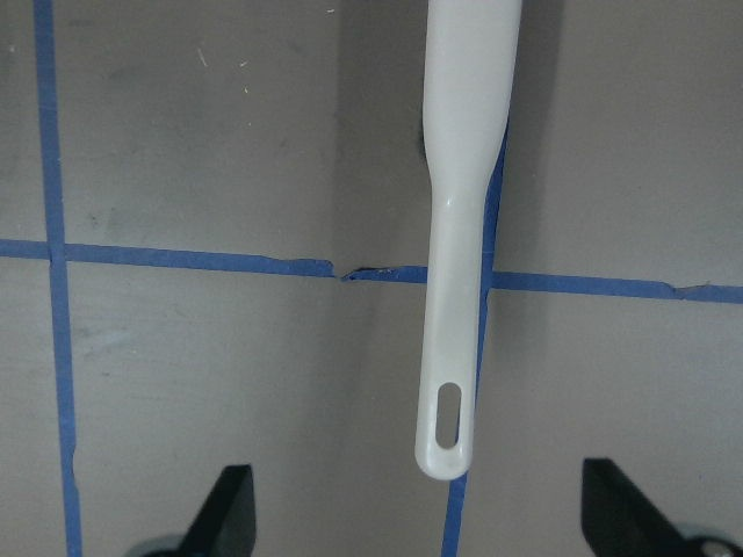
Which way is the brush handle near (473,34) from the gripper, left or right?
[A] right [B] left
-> A
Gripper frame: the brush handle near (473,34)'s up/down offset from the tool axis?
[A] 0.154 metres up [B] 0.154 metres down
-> A
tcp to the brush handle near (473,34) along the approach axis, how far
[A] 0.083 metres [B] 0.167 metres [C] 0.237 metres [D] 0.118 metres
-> A
